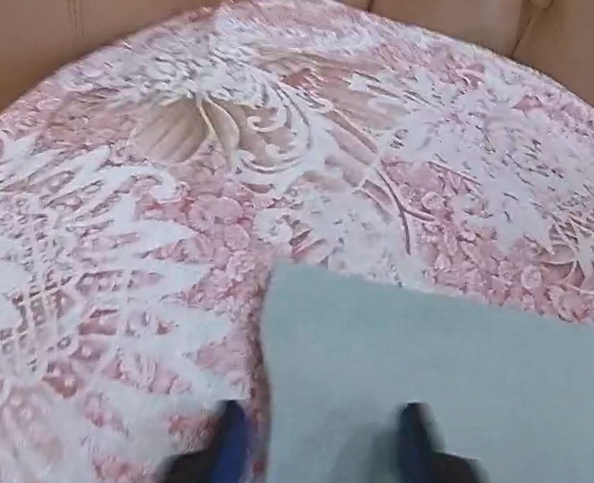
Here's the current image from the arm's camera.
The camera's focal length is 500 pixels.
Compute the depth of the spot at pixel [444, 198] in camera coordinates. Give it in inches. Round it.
9in
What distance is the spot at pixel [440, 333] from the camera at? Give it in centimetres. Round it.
16cm
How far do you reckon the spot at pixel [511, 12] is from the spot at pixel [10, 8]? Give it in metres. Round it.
0.40m
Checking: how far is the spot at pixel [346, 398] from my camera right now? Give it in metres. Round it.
0.14m
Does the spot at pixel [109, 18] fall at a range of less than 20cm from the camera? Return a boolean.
false
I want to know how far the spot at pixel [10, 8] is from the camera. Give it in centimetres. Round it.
24cm
